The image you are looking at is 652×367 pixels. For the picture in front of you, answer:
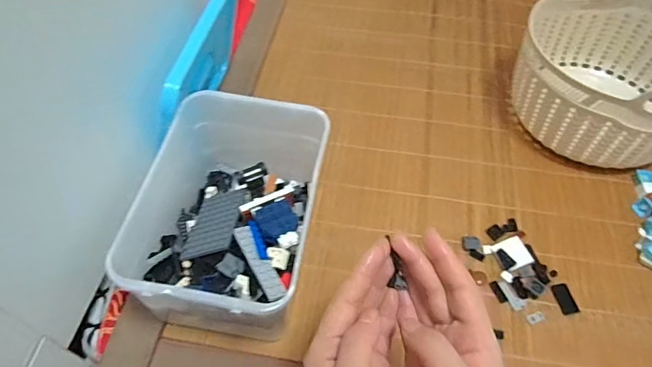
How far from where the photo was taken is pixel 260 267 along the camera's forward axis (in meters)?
0.385

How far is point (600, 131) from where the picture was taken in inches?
19.98

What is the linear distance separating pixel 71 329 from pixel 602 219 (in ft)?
1.864

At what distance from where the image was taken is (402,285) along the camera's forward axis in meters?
0.331

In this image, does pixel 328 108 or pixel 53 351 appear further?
pixel 328 108

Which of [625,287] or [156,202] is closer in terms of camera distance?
[156,202]

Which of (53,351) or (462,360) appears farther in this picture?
(53,351)

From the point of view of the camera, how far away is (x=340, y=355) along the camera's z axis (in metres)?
0.277

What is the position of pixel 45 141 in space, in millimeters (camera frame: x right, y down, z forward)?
(-273, -41, 449)

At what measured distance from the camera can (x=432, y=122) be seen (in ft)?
2.026

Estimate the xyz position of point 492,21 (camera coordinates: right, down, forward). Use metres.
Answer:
(0.270, -0.263, 0.751)

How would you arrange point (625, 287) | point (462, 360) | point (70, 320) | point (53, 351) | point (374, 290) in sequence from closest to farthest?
point (462, 360) → point (374, 290) → point (53, 351) → point (70, 320) → point (625, 287)

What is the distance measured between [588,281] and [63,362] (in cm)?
50.7

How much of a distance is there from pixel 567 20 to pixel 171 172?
0.551m

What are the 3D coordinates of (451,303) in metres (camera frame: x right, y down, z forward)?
(0.081, 0.077, 0.297)

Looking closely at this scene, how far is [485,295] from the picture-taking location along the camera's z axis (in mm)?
477

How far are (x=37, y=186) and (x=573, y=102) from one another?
21.64 inches

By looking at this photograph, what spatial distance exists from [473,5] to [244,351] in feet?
2.123

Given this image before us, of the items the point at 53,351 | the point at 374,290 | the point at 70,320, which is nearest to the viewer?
the point at 374,290

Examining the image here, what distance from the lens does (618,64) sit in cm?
65.7

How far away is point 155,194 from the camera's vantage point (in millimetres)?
433

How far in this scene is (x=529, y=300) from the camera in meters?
0.472

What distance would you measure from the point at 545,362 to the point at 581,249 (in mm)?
142
